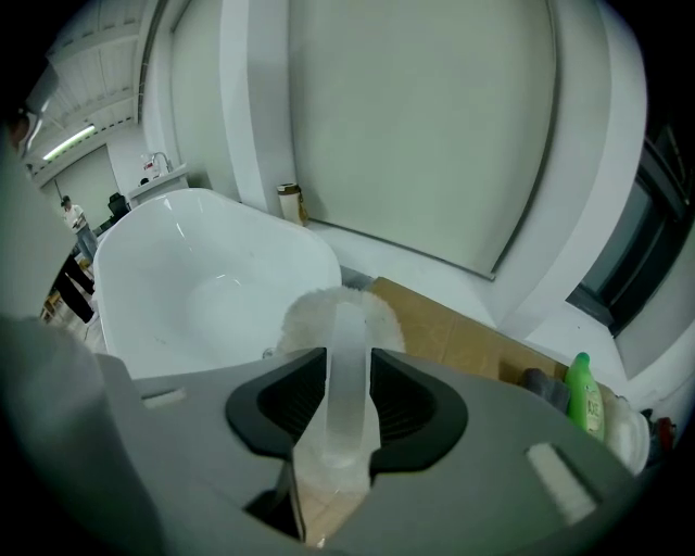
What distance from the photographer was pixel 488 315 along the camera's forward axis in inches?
14.34

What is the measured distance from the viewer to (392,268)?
1.653 ft

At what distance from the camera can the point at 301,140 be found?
0.51 metres

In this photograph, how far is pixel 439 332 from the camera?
207 mm

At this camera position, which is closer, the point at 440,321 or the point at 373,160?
the point at 440,321

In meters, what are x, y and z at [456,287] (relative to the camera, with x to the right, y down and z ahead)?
(0.331, 0.042, 0.441)

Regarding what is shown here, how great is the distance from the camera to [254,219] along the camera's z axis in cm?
56.4

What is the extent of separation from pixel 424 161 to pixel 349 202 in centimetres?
29.2

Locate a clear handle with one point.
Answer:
(348,379)

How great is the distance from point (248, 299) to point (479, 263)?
2.994ft

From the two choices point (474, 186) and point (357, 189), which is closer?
point (474, 186)

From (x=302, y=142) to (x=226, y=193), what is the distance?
2.785ft

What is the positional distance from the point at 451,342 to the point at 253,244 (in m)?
0.72

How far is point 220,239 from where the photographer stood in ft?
2.28

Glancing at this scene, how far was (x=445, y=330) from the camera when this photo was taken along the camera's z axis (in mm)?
209

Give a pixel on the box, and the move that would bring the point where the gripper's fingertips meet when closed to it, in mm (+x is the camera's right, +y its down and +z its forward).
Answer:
(457, 337), offset (165, 38, 94)

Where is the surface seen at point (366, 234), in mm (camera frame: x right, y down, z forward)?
(79, -158, 645)

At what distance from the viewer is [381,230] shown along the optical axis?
1.919 ft

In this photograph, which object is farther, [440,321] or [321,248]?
[321,248]

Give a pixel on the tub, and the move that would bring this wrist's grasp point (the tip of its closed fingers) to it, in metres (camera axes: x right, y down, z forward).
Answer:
(197, 282), offset (-0.839, 0.001, 0.632)
